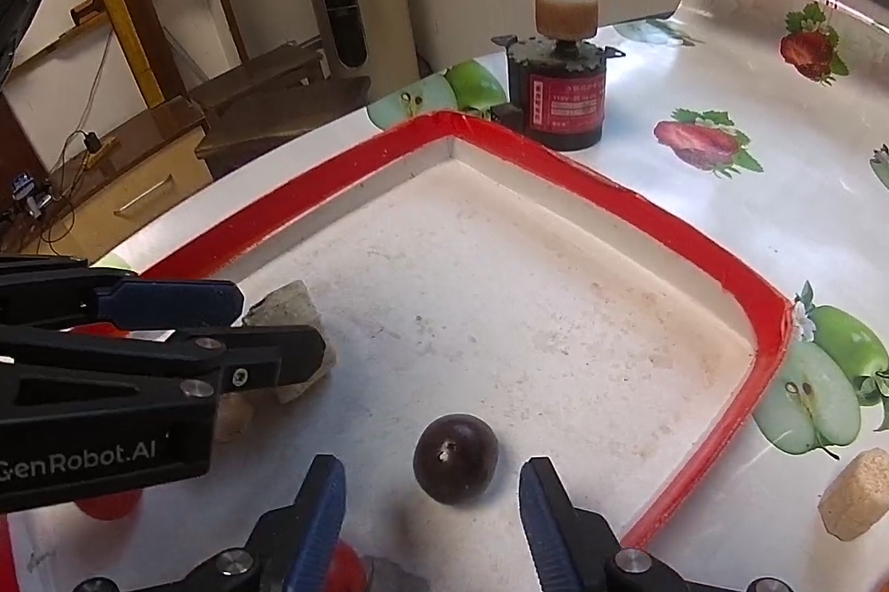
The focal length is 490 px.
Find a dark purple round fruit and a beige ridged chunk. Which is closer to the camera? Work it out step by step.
Dark purple round fruit: pixel (456, 458), depth ≈ 13.6 cm
Beige ridged chunk: pixel (289, 305), depth ≈ 16.5 cm
Compare the depths: 13.6 < 16.5
Answer: dark purple round fruit
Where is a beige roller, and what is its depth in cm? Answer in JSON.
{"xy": [567, 16], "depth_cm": 20.2}
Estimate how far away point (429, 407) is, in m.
0.172
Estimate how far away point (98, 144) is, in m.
1.374
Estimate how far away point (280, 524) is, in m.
0.091
